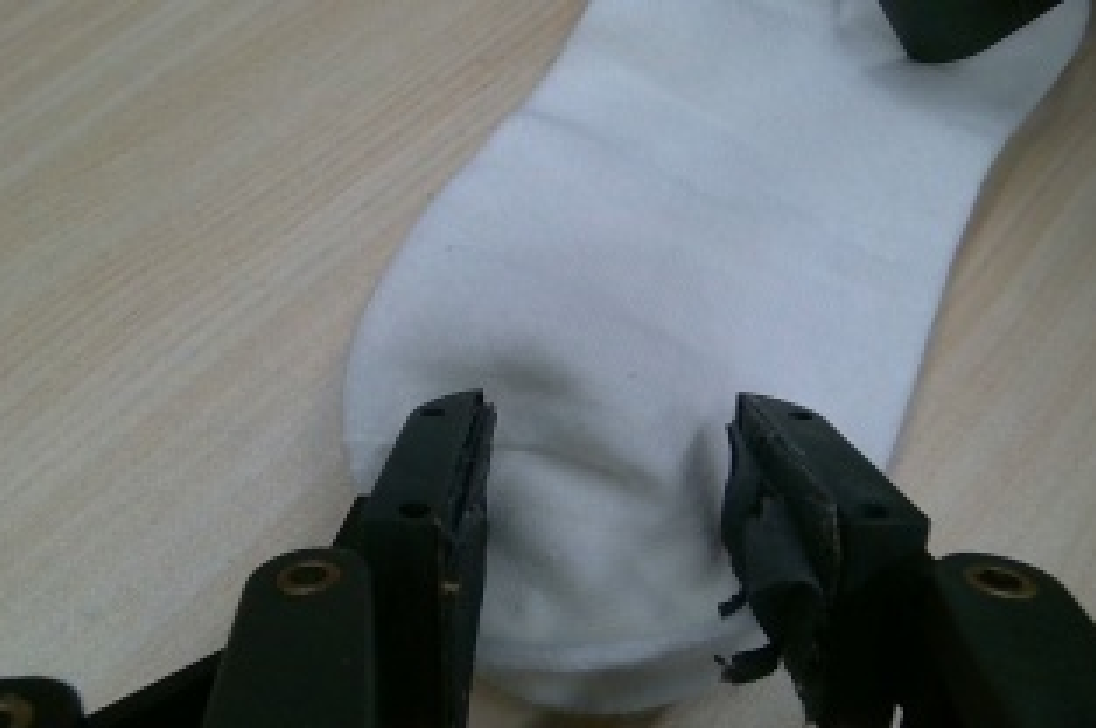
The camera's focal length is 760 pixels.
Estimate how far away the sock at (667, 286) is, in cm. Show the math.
Actual size ~ 8.0 cm
Edges: (446, 185), (908, 397)
Apparent size = sqrt((908 - 446)**2 + (397 - 185)**2) = 508 px
Depth = focal length * actual size / apparent size = 760 * 8.0 / 508 = 12.0 cm
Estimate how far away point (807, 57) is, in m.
0.151
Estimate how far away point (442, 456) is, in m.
0.082
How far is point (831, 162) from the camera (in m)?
0.139
